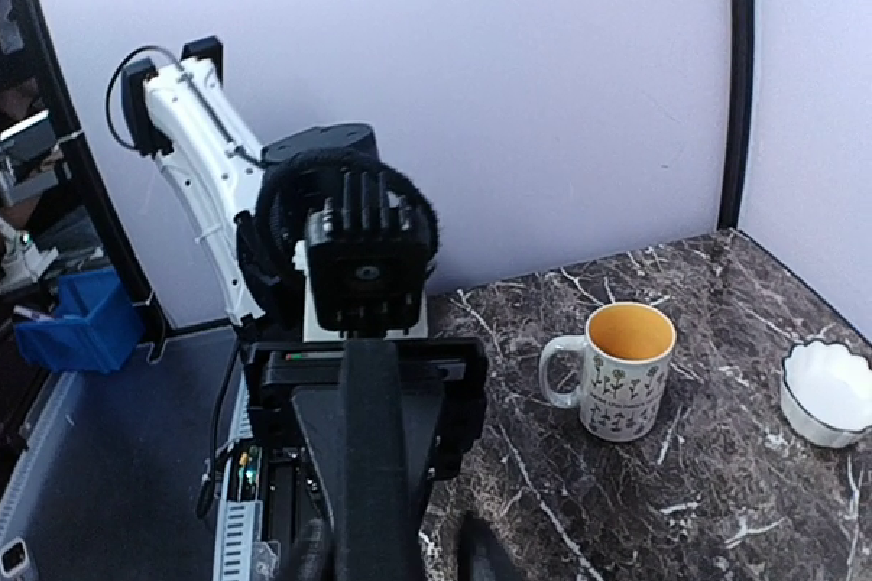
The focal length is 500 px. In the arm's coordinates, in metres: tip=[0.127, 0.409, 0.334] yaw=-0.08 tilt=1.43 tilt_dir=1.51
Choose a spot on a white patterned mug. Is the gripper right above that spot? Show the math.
White patterned mug: at (635, 364)
Where the gripper would land: (397, 542)
Gap right in the picture ≈ 0.176 m
Gap up in the picture ≈ 0.240 m
Picture right, in the arm's axes = (cos(yaw), sin(yaw)) = (cos(-0.08), sin(-0.08)) = (0.997, -0.080)
Picture up, in the arm's axes = (-sin(yaw), cos(yaw)) = (0.080, 0.997)
Move = gap right × picture right + gap up × picture up = 0.176 × (0.997, -0.080) + 0.240 × (0.080, 0.997) = (0.195, 0.225) m
New position = tip + move = (0.127, 0.409) + (0.195, 0.225) = (0.322, 0.634) m
Distance to move = √(0.195² + 0.225²) = 0.298 m
Lined up (within 0.02 m)? 0.298 ≥ 0.02, so no
